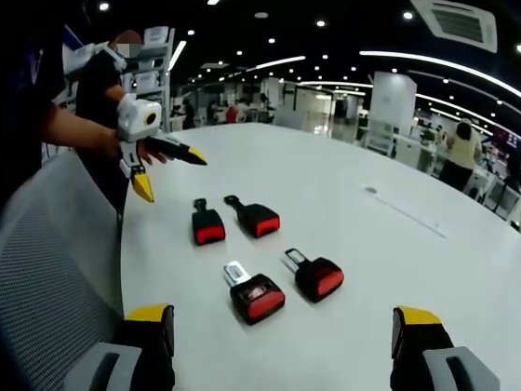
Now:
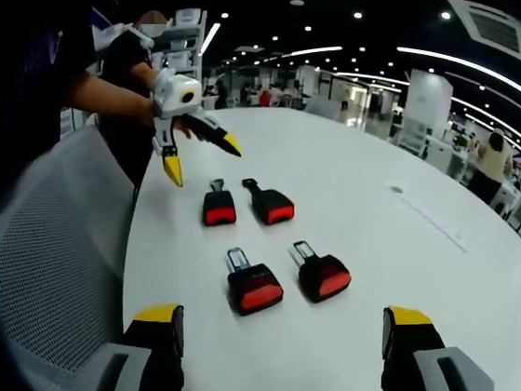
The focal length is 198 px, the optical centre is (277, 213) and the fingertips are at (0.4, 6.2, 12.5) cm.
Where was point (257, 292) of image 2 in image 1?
[261, 300]
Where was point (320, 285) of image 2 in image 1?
[317, 286]
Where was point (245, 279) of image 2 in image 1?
[246, 290]
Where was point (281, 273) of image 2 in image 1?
[279, 280]
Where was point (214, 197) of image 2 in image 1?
[201, 217]
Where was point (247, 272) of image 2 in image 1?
[246, 283]
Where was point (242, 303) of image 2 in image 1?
[248, 312]
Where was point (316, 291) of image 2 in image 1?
[315, 292]
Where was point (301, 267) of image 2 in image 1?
[296, 272]
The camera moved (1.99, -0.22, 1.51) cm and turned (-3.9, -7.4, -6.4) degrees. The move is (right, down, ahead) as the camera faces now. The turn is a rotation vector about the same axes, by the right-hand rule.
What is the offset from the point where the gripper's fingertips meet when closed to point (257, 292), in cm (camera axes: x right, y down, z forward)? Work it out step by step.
Same point in image 1: (261, 300)
Lens distortion: small
Corrected for the turn = (261, 300) rotated by (3.9, 7.4, 6.4) degrees = (278, 283)
Disparity in x = 278 - 257 = 21 px
Pixels from centre = 278 - 277 = 1 px
Depth = (focal length · move right - pixels from centre · move ahead) / disparity = (198 · 1.99 - 1 · 1.51) / 21 = (394.02 - 1.51) / 21 = 392.51 / 21 = 18.7 cm
Right of the camera ≈ -2.0 cm
Down from the camera ≈ 7.9 cm
From the fingertips = (right, down, depth) - fingertips = (-2.0, 7.9, 18.7) - (0.4, 6.2, 12.5) = (-2.4, 1.7, 6.2) cm
Between the fingers? no
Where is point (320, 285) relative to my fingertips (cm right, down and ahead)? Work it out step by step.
Same point in image 1: (317, 286)
Lens distortion: small
Corrected for the turn = (317, 286) rotated by (3.9, 7.4, 6.4) degrees = (335, 279)
Disparity in x = 335 - 320 = 15 px
Pixels from centre = 335 - 277 = 58 px
Depth = (focal length · move right - pixels from centre · move ahead) / disparity = (198 · 1.99 - 58 · 1.51) / 15 = (394.02 - 87.58) / 15 = 306.44 / 15 = 20.4 cm
Right of the camera ≈ 4.7 cm
Down from the camera ≈ 7.8 cm
From the fingertips = (right, down, depth) - fingertips = (4.7, 7.8, 20.4) - (0.4, 6.2, 12.5) = (4.3, 1.6, 7.9) cm
Between the fingers? no
